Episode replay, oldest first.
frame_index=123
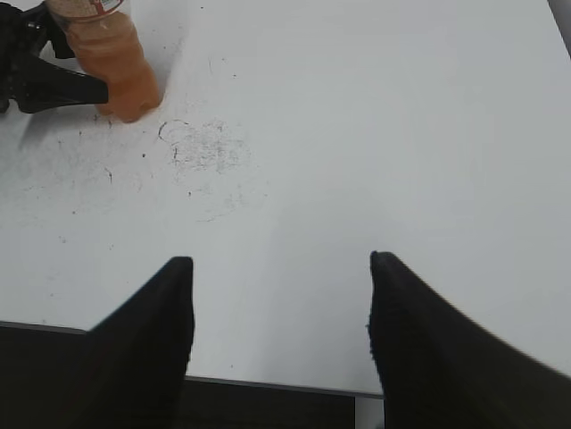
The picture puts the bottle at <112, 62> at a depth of 35 cm.
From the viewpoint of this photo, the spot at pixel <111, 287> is 33 cm away.
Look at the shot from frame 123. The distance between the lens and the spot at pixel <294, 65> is 47 cm.
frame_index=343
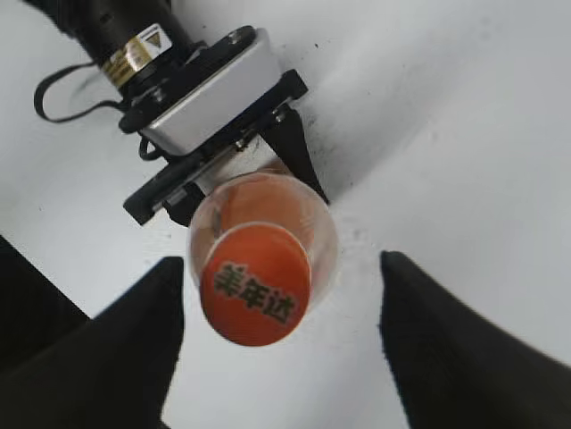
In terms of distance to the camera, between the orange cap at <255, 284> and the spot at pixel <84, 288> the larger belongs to the spot at pixel <84, 288>.
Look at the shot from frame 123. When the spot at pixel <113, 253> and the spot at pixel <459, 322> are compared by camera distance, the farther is the spot at pixel <113, 253>.
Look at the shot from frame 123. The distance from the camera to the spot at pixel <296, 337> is 32 cm.
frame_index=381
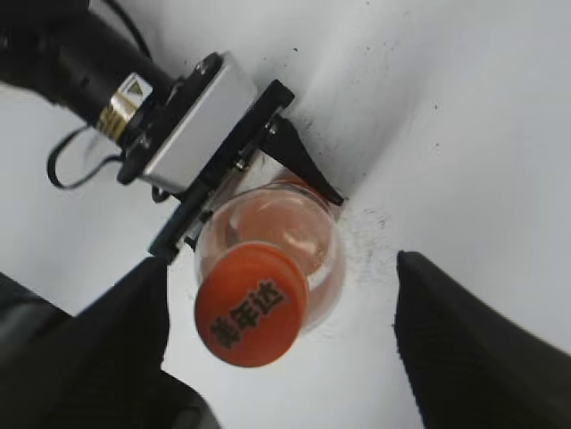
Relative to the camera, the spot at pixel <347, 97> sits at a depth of 34 cm.
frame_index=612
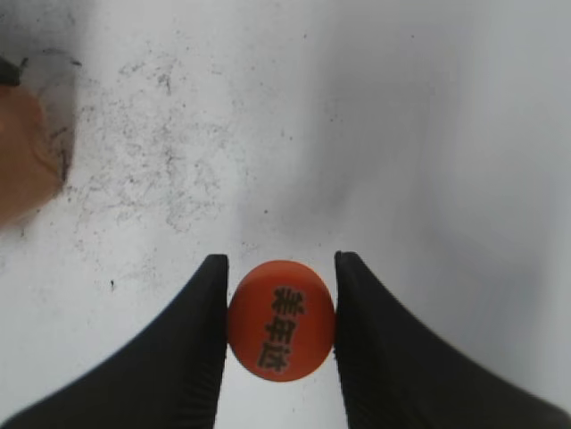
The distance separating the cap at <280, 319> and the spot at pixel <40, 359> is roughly 13 cm.
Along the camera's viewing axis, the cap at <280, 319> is 10 cm out.
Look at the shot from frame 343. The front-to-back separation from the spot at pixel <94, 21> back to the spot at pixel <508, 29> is 9 cm.
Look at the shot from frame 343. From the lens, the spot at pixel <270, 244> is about 11 cm away.
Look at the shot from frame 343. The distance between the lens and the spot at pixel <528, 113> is 34 cm.
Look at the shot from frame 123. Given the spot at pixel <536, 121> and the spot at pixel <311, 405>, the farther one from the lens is the spot at pixel <536, 121>.
